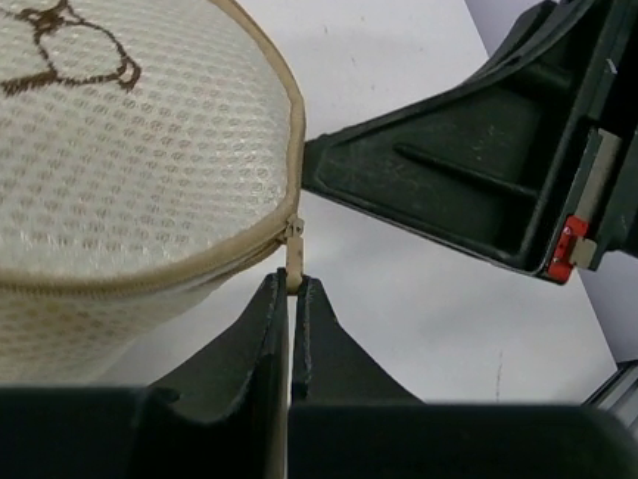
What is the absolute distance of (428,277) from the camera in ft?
1.577

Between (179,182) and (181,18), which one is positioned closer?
(179,182)

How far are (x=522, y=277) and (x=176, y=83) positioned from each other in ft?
1.621

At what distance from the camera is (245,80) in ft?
0.576

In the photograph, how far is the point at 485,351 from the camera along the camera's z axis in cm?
50.1

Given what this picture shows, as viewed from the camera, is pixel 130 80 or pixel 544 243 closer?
pixel 130 80

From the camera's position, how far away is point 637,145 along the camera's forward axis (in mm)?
176

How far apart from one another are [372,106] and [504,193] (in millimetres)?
336

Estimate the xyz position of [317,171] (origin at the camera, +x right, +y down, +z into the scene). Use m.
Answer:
(0.000, -0.022, 0.182)

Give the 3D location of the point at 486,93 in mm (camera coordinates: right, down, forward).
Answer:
(55, -47, 185)

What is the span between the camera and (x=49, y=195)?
13.6 cm

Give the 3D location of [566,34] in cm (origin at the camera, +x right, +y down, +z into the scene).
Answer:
(8.0, -6.6, 18.2)

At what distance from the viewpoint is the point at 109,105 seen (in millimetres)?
149

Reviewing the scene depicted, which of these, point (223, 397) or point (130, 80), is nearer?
point (223, 397)

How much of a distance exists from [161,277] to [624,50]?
0.159 m

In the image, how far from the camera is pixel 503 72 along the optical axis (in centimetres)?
18.0

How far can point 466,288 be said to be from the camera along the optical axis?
1.682 feet

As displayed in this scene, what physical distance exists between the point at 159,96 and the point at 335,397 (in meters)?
0.111

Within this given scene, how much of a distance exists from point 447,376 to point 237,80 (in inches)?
13.67

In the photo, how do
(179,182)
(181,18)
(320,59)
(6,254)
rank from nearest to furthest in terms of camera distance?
(6,254) → (179,182) → (181,18) → (320,59)

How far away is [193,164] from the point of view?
15.5 centimetres

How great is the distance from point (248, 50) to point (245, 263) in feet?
0.240

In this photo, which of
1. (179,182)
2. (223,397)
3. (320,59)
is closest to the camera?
(223,397)
